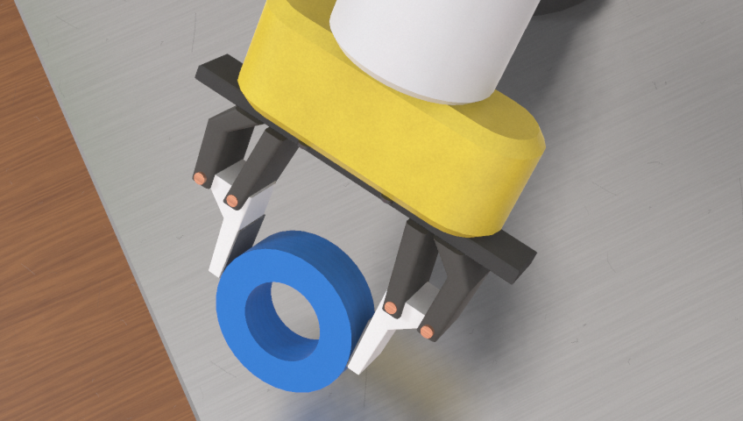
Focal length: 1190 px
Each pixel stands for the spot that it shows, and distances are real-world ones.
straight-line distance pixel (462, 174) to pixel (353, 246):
24.3 centimeters
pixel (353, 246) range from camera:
60.9 centimeters
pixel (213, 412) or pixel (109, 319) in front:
pixel (213, 412)
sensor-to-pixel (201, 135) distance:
63.1 centimeters
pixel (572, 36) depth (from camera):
64.9 centimeters
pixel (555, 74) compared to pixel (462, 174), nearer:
pixel (462, 174)
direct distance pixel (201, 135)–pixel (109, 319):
83.3 centimeters
